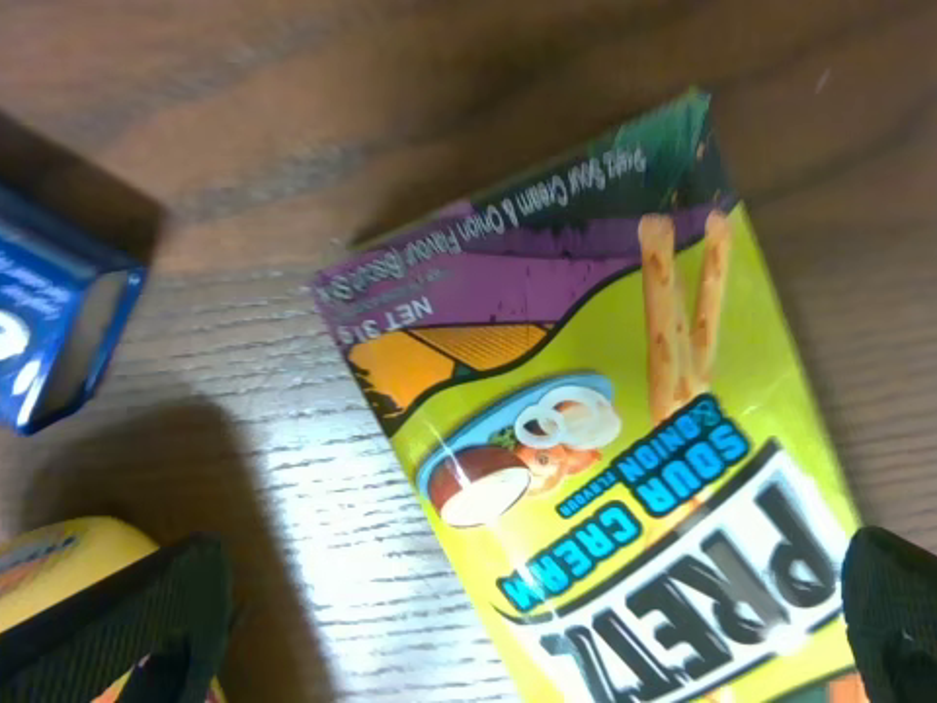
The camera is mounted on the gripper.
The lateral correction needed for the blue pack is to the left.
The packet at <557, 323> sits 4 centimetres from the gripper's fingertips.
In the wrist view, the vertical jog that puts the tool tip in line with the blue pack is 3 centimetres up.
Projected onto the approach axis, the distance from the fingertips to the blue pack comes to 4 centimetres.
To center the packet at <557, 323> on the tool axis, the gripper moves 1 centimetre right and 3 centimetres up.
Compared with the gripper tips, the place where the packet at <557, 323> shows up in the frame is higher.
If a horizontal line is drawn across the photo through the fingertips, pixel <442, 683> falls below it.
